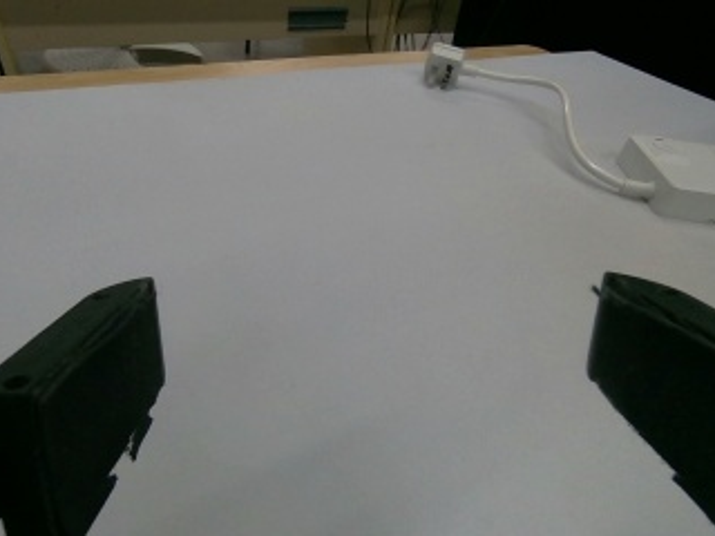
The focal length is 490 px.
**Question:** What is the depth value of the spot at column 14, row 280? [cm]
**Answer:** 21.6 centimetres

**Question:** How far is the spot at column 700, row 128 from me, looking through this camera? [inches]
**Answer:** 20.2 inches

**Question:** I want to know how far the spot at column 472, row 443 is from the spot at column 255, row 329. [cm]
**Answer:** 10.3 centimetres

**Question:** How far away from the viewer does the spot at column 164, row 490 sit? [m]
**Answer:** 0.158 metres

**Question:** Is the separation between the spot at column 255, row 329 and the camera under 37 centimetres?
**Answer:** yes

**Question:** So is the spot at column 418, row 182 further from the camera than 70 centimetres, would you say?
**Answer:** no

